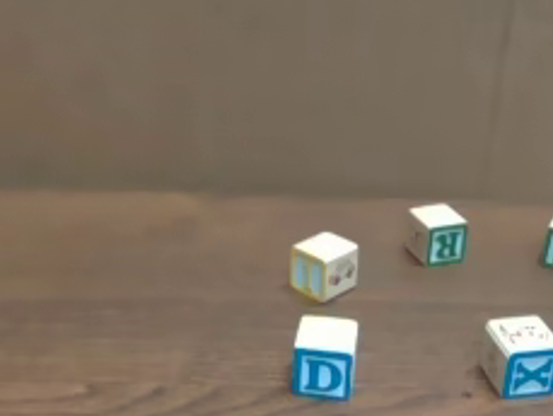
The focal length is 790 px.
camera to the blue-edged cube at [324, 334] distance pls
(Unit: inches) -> It's roughly 15.7 in from the lens.
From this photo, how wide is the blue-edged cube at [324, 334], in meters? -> Best guess: 0.029 m.
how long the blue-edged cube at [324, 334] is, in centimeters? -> Approximately 4.1 cm.
